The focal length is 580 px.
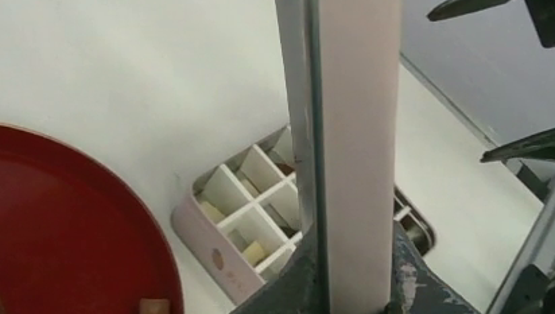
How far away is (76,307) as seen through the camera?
0.448 meters

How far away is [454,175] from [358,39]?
2.171 feet

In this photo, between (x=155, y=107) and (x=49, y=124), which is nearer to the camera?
(x=49, y=124)

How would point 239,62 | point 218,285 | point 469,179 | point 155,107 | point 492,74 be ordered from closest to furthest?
point 218,285, point 155,107, point 239,62, point 469,179, point 492,74

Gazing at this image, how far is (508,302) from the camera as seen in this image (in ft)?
1.976

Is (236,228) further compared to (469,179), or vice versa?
(469,179)

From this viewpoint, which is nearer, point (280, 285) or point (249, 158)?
point (280, 285)

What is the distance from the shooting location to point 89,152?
0.524m

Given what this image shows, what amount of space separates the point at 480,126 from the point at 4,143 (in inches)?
23.26

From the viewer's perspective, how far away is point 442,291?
93 mm

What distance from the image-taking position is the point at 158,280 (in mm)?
477

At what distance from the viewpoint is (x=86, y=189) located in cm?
49.9

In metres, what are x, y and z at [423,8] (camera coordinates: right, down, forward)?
(0.208, -0.210, 0.804)

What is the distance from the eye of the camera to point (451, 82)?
831 mm

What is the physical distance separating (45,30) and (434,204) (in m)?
0.436

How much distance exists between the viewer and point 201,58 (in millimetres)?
633

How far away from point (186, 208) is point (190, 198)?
1.5cm

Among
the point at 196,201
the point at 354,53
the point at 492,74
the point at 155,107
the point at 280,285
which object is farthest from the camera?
the point at 492,74

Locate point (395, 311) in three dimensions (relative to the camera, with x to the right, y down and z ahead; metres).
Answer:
(0.018, 0.024, 0.088)

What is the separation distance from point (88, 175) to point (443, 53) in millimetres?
531

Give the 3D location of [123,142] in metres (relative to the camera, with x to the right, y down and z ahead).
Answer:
(-0.134, -0.013, 0.543)

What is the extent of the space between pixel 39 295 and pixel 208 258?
124mm

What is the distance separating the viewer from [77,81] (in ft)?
1.835
